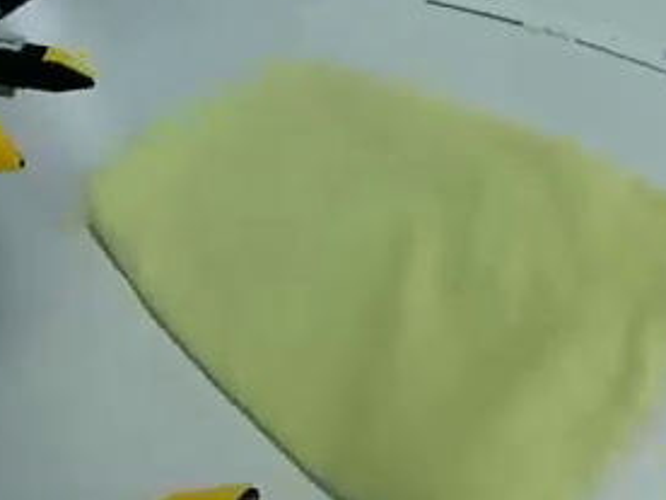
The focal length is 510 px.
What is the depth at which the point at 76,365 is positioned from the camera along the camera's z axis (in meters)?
0.247

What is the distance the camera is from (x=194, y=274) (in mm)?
269

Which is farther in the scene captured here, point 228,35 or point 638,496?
point 228,35

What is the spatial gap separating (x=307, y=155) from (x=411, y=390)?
17.1cm

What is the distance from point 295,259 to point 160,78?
32.0 centimetres

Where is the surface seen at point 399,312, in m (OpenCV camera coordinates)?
(0.029, 0.028, 0.221)

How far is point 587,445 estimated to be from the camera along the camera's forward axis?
158 mm

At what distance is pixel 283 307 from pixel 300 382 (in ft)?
0.136

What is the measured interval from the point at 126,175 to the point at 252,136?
10.0cm

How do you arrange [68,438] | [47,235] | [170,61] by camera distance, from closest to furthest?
[68,438], [47,235], [170,61]

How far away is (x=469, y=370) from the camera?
0.637 feet

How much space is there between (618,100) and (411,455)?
0.920ft

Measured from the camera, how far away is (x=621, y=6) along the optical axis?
42.4 cm

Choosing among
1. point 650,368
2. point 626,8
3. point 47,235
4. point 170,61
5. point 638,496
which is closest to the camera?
point 638,496

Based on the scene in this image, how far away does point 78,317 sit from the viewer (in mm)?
271

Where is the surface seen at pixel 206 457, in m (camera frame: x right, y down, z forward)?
(-0.057, 0.084, 0.197)

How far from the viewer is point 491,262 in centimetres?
22.5

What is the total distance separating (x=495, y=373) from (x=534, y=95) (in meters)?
0.221

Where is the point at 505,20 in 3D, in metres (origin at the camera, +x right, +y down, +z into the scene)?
(0.149, -0.216, 0.422)

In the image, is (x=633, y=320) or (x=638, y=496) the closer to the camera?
(x=638, y=496)

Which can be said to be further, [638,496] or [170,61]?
[170,61]

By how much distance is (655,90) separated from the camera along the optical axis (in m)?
0.307

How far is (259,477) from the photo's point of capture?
0.186 metres
